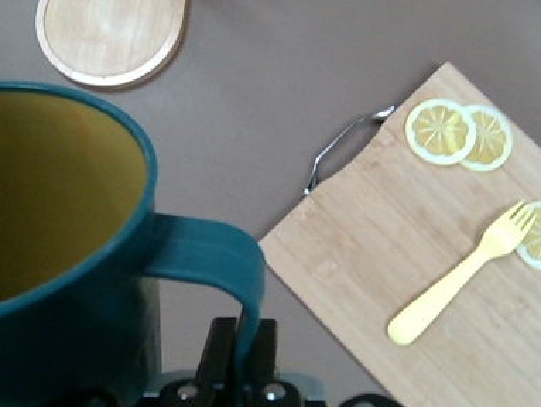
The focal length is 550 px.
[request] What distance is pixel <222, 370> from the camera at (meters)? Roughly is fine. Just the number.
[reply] 0.13
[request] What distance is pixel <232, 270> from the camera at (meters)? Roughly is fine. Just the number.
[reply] 0.12
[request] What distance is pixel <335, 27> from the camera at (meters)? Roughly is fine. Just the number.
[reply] 0.50
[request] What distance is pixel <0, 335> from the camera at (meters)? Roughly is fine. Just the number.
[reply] 0.10
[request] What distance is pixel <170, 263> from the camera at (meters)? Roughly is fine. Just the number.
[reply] 0.12
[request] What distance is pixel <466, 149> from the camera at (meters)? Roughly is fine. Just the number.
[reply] 0.46
